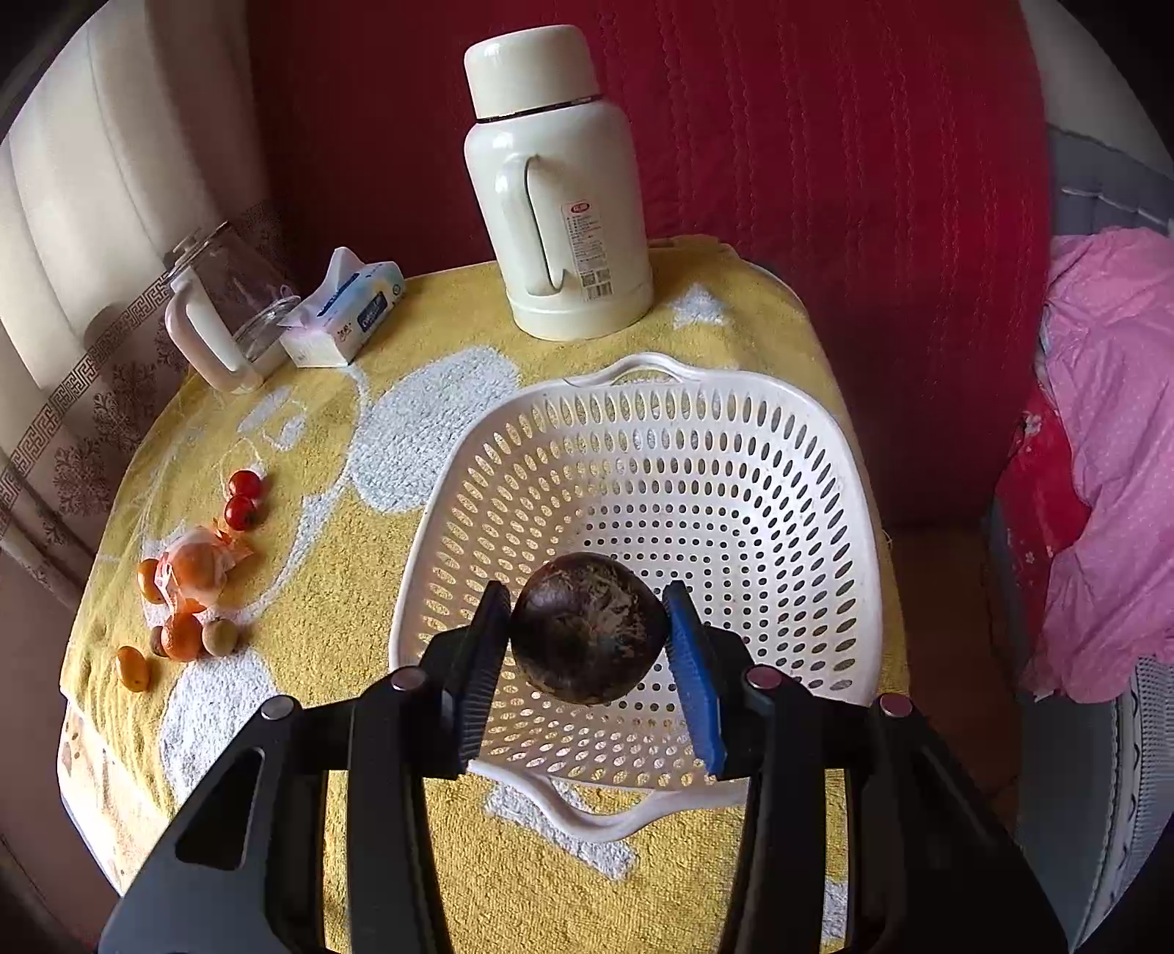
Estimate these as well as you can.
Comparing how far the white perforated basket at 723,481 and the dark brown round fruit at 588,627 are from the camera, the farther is the white perforated basket.
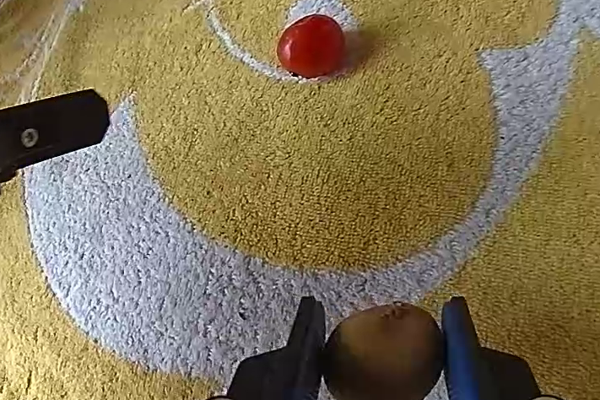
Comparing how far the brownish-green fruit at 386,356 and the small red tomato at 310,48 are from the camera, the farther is the small red tomato.
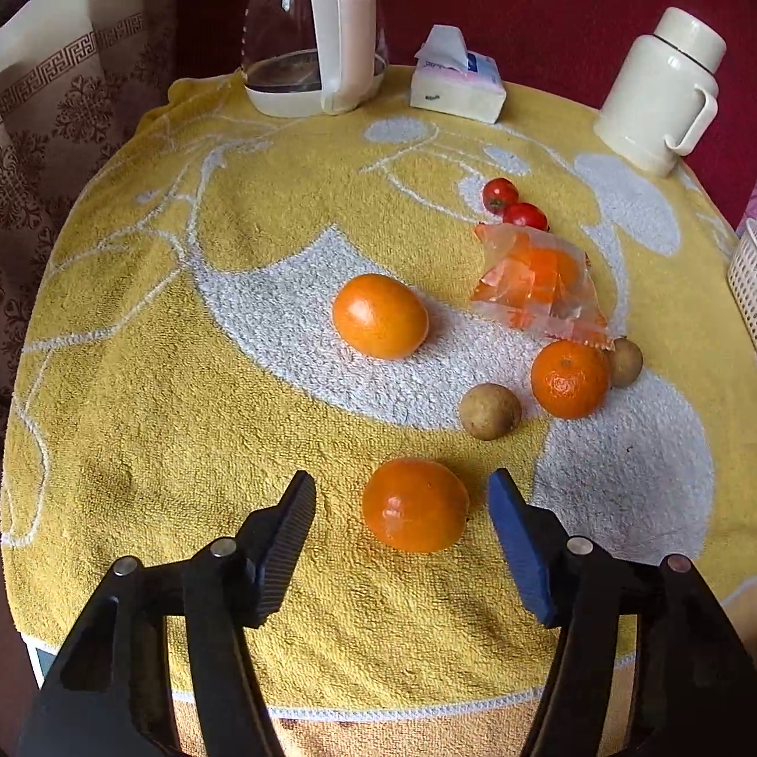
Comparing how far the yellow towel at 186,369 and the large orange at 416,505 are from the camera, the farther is the yellow towel.
